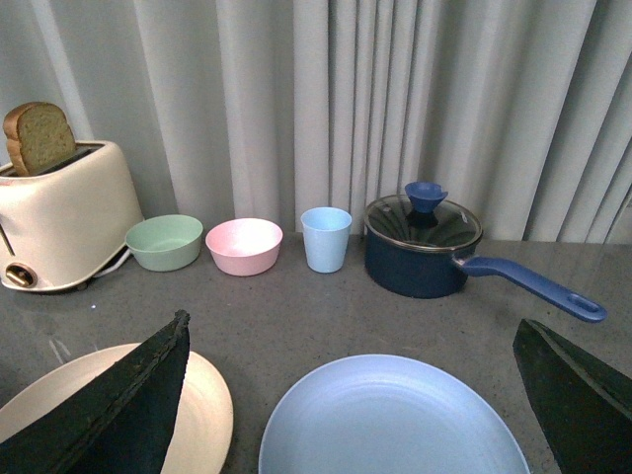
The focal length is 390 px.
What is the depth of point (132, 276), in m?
0.582
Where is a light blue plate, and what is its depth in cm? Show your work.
Position in the image: (395, 420)
Edge pixels: (272, 414), (497, 414)
Apparent size = 497 - 272 = 225 px
Physical size ~ 20.7 cm
Depth = focal length * physical size / apparent size = 390 * 20.7 / 225 = 35.9 cm
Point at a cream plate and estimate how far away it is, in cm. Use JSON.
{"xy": [201, 405], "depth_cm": 37.5}
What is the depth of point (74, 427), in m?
0.062
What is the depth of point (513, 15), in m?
0.525
